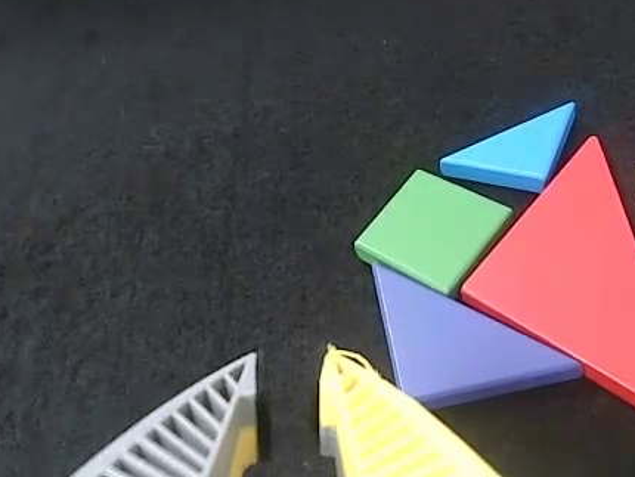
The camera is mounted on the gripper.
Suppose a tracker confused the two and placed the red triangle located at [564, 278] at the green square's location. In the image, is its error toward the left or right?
Left.
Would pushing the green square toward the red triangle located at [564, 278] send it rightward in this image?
Yes.
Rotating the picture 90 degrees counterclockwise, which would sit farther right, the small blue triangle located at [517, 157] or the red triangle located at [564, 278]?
The red triangle.
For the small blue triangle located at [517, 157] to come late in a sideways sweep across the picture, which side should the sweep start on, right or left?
Left.
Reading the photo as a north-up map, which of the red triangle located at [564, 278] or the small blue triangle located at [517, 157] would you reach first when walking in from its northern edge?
The small blue triangle.
